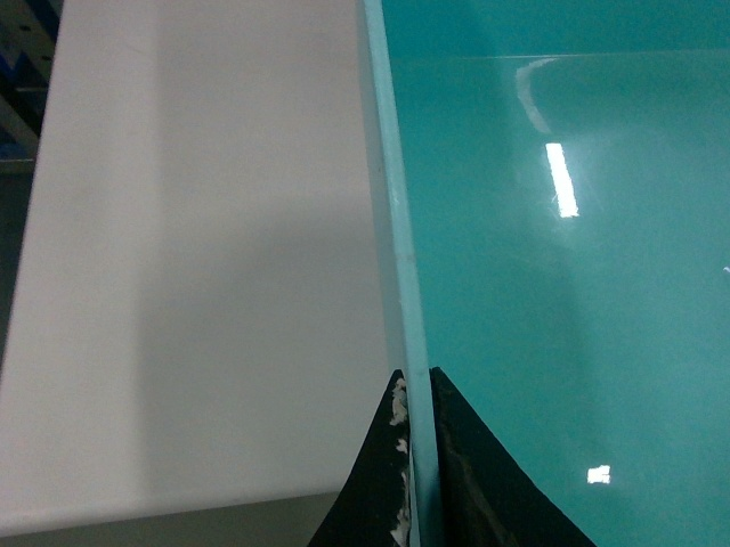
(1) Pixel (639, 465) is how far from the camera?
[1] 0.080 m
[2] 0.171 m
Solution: 2
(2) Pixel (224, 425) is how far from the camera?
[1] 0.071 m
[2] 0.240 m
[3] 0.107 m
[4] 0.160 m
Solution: 2
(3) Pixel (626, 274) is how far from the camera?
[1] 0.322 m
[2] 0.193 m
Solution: 2
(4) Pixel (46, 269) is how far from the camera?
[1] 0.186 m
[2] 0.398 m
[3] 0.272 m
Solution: 3
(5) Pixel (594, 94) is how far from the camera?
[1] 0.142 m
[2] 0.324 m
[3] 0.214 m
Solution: 3
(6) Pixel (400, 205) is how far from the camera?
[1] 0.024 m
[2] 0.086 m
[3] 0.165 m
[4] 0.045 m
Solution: 2
